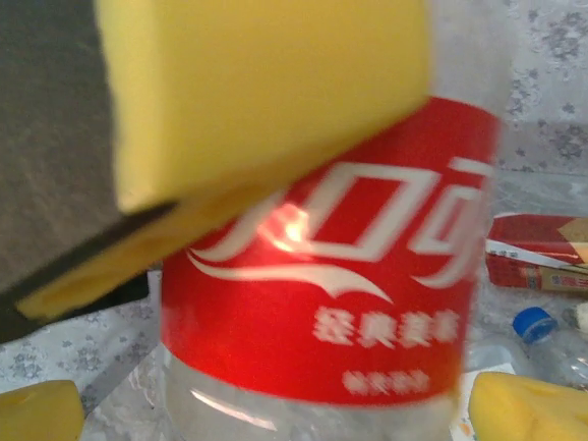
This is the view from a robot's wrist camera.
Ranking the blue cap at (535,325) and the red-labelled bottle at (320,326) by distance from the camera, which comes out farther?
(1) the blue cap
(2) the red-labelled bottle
1
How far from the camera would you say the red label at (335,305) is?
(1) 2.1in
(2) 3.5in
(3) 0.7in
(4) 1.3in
1
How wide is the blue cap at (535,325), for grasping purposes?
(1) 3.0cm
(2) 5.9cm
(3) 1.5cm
1
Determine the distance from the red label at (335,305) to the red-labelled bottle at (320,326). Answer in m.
0.003m
